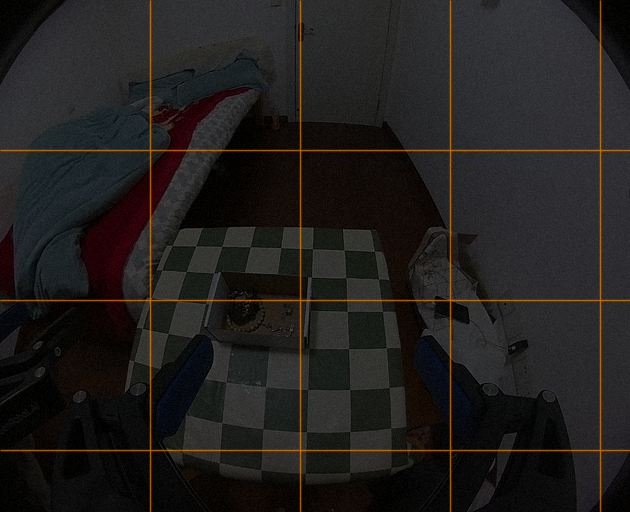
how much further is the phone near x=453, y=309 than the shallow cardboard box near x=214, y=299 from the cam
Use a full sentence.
Depth-wise, the phone near x=453, y=309 exceeds the shallow cardboard box near x=214, y=299 by 0.327 m.
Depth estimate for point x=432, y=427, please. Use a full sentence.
Point x=432, y=427 appears at a camera distance of 0.675 m.
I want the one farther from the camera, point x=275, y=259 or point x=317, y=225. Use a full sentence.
Measured from the camera, the farther of point x=275, y=259 and point x=317, y=225 is point x=317, y=225.
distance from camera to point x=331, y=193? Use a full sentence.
The camera depth at point x=331, y=193 is 1.400 m.
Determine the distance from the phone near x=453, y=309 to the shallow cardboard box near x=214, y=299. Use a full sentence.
The straight-line distance between the phone near x=453, y=309 and the shallow cardboard box near x=214, y=299 is 0.755 m.
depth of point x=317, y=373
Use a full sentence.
The camera depth at point x=317, y=373 is 0.415 m.
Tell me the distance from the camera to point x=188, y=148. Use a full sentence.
From the lens, point x=188, y=148 is about 0.840 m away.
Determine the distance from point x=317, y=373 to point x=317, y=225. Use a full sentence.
The 3D distance between point x=317, y=373 and point x=317, y=225 comes to 0.920 m.
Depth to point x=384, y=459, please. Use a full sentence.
Measured from the camera, point x=384, y=459 is 0.315 m away.
